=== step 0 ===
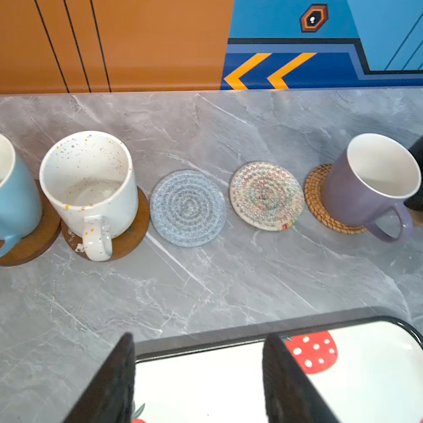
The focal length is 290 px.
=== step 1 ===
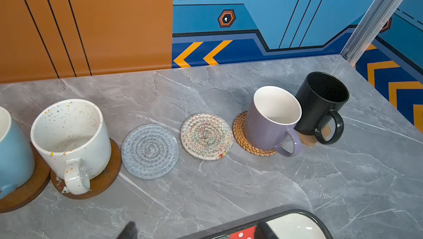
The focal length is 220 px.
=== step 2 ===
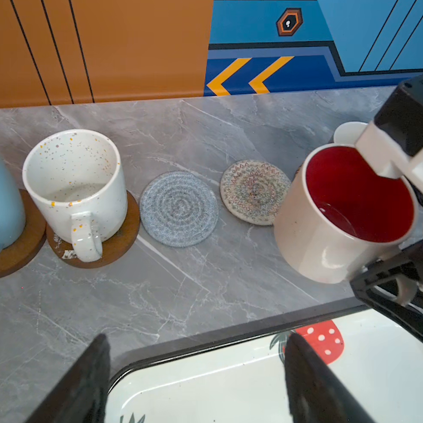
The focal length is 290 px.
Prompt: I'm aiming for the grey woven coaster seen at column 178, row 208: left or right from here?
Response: left

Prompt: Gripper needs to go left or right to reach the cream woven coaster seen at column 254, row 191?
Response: right

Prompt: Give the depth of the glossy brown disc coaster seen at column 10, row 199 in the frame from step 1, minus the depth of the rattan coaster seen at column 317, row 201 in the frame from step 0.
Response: -9.0 cm

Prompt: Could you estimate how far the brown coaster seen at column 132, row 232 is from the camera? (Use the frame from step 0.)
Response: 36.1 cm

